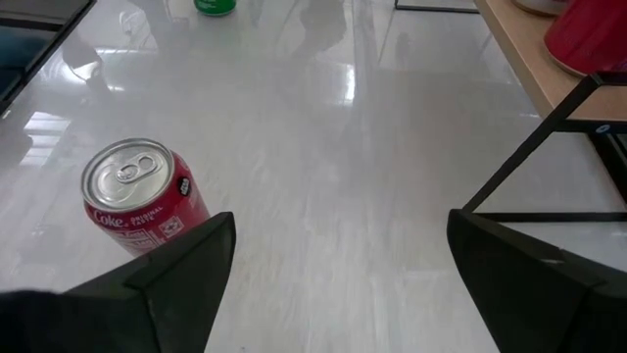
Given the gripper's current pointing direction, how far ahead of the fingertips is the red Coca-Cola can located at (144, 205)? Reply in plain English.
Estimated 7.2 cm.

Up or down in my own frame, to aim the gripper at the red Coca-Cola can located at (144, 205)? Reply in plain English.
Move down.

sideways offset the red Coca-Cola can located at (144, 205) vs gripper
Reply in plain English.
Close to 10.9 cm left.

